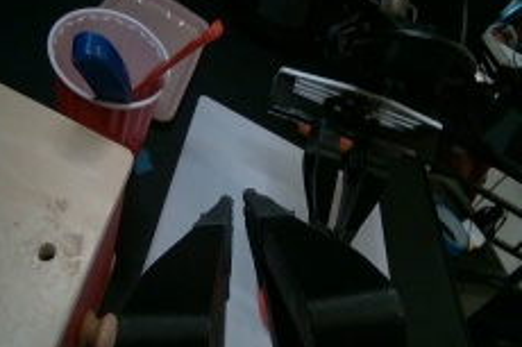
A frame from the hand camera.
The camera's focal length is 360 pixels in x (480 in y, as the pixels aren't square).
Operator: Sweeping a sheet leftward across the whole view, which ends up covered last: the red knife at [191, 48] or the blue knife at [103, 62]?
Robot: The blue knife.
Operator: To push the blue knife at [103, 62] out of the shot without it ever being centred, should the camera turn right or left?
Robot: Right.
